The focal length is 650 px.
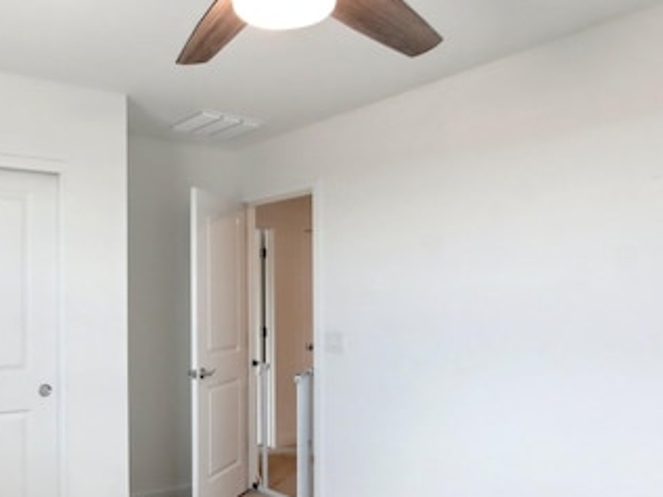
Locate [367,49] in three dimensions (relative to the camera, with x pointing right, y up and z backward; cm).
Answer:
(14, 83, -289)

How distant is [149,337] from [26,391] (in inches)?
48.4

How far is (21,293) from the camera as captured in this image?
305 centimetres

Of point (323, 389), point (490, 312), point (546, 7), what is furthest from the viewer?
point (323, 389)

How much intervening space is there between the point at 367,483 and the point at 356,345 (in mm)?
769

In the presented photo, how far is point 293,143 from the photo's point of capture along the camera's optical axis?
4.18 metres

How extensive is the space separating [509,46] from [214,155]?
2.27 m

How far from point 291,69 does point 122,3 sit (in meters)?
0.92

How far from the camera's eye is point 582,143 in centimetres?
280

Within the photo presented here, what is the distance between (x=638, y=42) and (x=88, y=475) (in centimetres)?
307

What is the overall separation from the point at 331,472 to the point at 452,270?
1.43m

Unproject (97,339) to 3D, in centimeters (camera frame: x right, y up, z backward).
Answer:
(-120, -47, -320)

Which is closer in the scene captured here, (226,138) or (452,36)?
(452,36)

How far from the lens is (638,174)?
8.59ft

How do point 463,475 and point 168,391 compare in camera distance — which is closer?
point 463,475

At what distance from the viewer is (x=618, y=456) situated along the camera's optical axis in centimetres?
256

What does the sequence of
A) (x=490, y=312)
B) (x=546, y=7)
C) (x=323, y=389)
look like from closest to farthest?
(x=546, y=7) → (x=490, y=312) → (x=323, y=389)

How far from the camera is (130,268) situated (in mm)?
4160

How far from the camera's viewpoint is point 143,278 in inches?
166

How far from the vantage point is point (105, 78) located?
3.12m

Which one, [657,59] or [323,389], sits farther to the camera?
[323,389]

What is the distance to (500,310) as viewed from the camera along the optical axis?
9.89ft

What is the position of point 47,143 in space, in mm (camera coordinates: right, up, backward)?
(-1395, 510, -3129)
